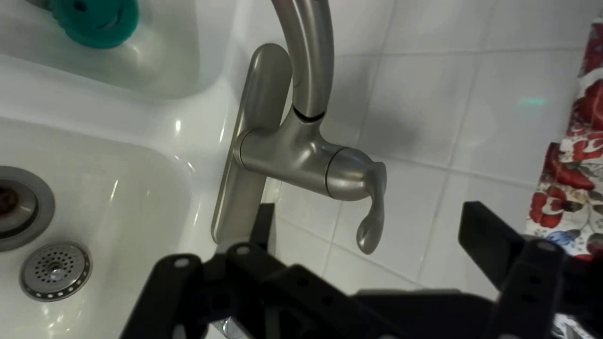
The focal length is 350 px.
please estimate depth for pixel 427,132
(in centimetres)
Estimated at 34.2 centimetres.
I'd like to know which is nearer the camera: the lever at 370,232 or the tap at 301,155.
Closer: the lever
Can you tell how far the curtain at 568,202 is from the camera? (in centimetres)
Roughly 19.5 centimetres from the viewpoint.
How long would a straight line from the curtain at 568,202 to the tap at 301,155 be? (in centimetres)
It comes to 20.2 centimetres.
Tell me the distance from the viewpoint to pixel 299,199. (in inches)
It's 17.8 inches away.
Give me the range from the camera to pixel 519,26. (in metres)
Maybe 0.295 metres.
